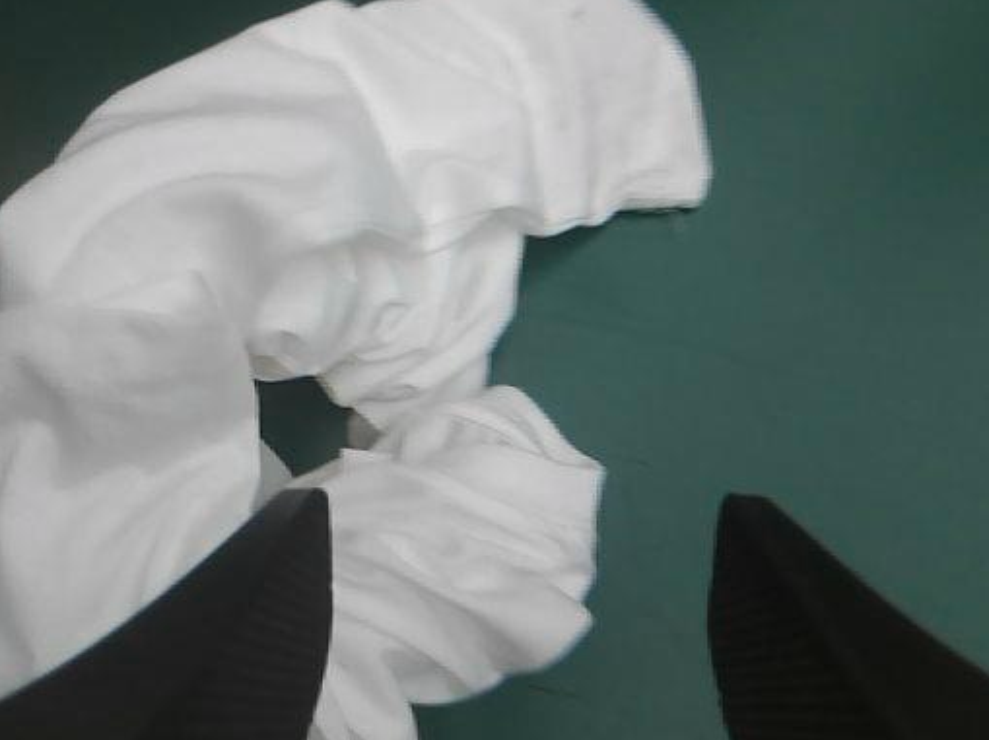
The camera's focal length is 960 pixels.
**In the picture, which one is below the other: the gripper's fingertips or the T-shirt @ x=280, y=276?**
The gripper's fingertips

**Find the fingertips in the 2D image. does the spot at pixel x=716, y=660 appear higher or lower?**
Lower

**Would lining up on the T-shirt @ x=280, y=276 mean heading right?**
No

